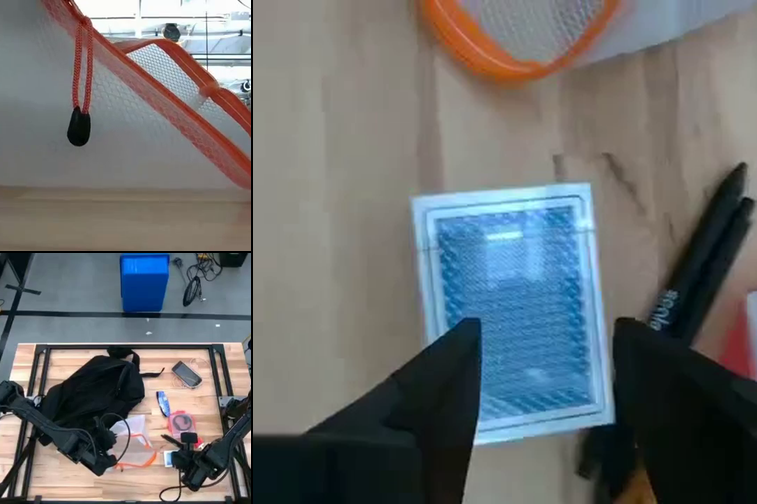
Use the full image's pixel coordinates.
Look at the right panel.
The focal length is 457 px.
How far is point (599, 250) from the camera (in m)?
0.190
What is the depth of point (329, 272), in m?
0.176
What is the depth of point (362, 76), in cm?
17.9
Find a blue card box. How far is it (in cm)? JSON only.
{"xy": [512, 303], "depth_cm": 16.6}
